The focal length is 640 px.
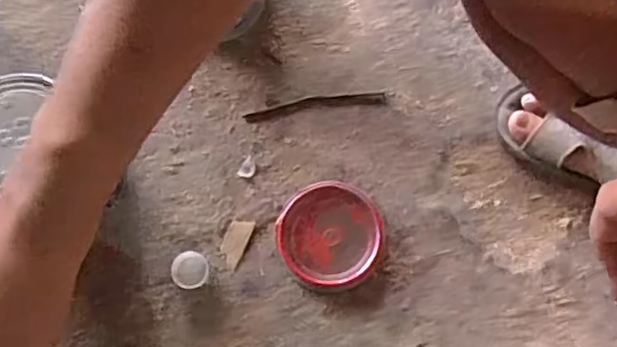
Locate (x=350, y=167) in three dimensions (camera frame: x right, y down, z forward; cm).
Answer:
(4.2, -0.6, 63.5)

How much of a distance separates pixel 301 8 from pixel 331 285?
11.82 inches

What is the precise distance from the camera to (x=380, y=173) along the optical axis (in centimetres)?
63.3

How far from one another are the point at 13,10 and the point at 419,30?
0.44 m

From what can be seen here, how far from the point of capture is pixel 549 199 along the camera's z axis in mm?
636

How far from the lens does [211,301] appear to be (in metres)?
0.61

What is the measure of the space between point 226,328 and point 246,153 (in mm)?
173

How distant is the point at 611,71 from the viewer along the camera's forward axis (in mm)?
319

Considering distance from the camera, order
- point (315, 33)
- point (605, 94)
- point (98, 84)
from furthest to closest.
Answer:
point (315, 33) → point (605, 94) → point (98, 84)

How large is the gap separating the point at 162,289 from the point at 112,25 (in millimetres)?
365

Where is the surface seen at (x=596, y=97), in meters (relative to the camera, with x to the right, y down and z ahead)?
(0.154, -0.041, 0.341)

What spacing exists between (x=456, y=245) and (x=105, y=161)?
15.59 inches

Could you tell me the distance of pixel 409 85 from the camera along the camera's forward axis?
66.4 centimetres

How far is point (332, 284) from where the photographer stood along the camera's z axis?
0.60 metres

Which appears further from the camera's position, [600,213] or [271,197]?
[271,197]

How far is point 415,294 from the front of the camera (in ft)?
1.98

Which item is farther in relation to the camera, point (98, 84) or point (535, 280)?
point (535, 280)

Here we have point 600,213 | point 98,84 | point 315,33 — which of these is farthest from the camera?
point 315,33

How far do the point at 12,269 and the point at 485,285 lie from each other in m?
0.44

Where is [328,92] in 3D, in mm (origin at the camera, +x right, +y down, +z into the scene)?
(21, -84, 661)

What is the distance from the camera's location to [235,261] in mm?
614

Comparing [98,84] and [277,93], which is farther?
[277,93]

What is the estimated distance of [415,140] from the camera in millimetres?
646
